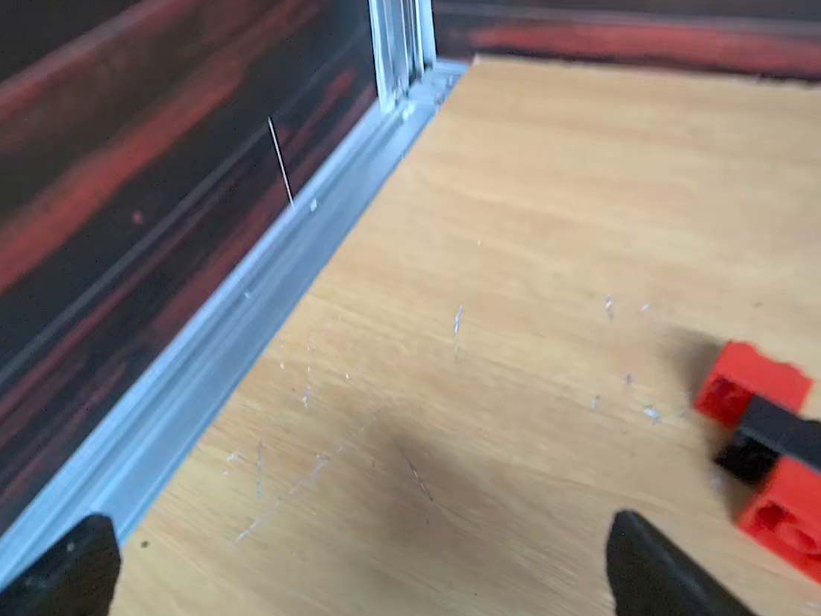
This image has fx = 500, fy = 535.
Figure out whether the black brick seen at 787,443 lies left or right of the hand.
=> Right!
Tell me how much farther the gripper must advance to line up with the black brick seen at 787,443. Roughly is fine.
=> 3 inches from the fingertips.
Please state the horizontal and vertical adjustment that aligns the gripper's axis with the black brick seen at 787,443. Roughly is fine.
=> Shift 7 inches to the right and 2 inches down.
